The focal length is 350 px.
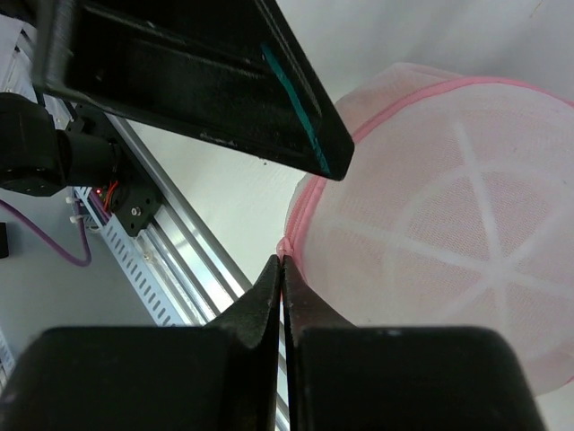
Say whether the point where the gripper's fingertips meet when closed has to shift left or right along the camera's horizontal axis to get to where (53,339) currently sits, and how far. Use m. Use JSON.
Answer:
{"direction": "left", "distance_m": 0.021}

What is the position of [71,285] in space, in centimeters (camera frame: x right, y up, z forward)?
(-30.7, -10.0, 49.8)

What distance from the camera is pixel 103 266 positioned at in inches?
17.96

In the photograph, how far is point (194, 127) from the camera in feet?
0.338

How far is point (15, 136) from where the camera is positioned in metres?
0.313

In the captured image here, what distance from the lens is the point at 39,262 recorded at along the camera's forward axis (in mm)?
541

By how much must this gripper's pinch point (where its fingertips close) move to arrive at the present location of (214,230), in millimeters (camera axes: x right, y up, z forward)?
(-71, 6, 212)

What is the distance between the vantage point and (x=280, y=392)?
9.7cm

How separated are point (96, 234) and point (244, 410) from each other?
1.571 ft

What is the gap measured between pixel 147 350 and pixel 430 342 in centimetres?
2.7

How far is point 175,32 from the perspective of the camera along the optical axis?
0.334 feet

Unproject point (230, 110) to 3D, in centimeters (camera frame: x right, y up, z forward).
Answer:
(-1.6, 3.2, 10.6)

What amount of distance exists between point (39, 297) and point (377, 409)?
66.0cm

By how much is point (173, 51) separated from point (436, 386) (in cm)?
10.7

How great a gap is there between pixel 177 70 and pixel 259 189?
0.228m

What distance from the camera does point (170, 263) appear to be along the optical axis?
393 millimetres

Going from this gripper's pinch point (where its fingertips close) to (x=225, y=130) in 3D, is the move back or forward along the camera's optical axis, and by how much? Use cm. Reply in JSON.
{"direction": "back", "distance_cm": 4.2}

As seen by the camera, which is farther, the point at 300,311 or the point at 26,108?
the point at 26,108

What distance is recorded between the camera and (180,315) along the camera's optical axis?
1.266ft

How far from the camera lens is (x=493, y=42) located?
9.14 inches

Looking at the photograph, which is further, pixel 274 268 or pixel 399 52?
pixel 399 52

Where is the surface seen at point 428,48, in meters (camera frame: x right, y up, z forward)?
(0.104, 0.122, 0.253)

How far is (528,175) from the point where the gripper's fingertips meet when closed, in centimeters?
18.0

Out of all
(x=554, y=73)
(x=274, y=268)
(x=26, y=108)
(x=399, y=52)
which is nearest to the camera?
(x=274, y=268)

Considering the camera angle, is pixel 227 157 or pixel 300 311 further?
pixel 227 157

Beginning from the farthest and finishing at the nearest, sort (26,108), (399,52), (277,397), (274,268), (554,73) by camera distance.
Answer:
1. (26,108)
2. (399,52)
3. (554,73)
4. (274,268)
5. (277,397)

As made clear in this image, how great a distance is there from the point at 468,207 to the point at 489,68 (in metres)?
0.096
